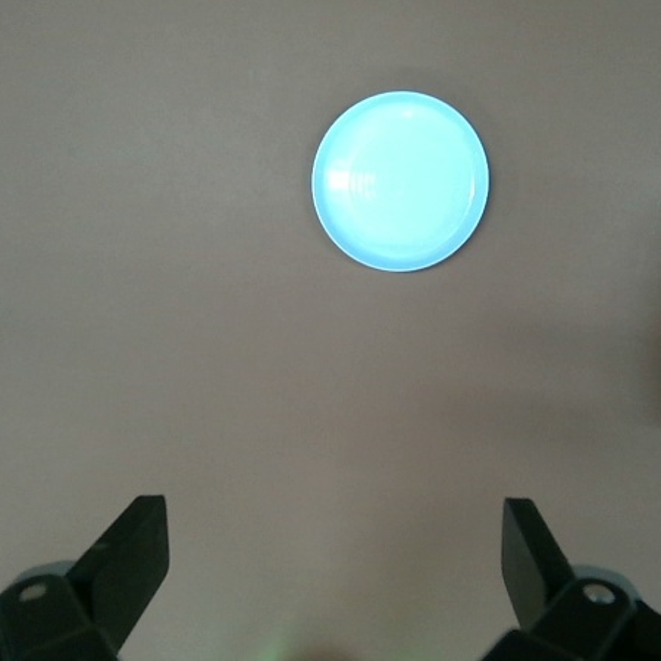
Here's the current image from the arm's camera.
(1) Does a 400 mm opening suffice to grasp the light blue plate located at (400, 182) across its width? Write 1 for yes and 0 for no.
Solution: 1
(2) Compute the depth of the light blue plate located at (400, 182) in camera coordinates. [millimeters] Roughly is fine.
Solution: 608 mm
